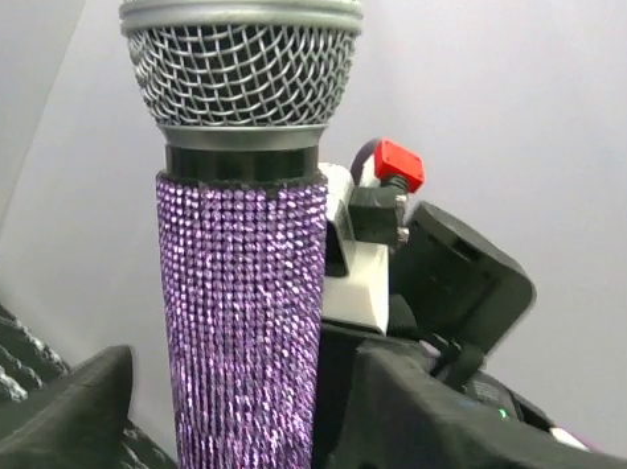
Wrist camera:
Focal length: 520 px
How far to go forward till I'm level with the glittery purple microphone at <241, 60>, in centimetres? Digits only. 0.9
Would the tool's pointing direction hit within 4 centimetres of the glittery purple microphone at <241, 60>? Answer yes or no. No
